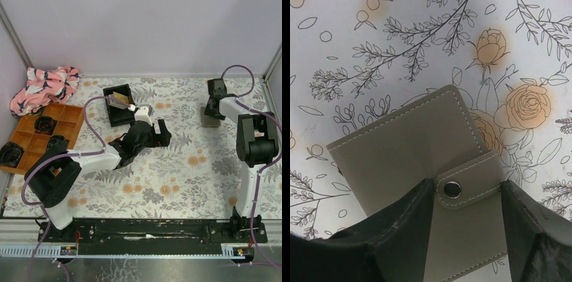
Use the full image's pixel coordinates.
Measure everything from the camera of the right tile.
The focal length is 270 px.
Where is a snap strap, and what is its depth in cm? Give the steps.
Position in the image: (476, 177)
Edges: (437, 196), (501, 168)
Apparent size = sqrt((501 - 437)**2 + (196 - 168)**2) = 70 px
True size ~ 3.9 cm
Depth = focal length * true size / apparent size = 270 * 3.9 / 70 = 15.0 cm
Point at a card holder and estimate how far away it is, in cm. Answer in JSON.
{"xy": [408, 145], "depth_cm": 14.4}
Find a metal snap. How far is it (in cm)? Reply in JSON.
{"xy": [453, 189], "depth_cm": 14.7}
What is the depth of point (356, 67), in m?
0.15
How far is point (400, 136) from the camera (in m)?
0.14
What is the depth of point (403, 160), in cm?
14.5
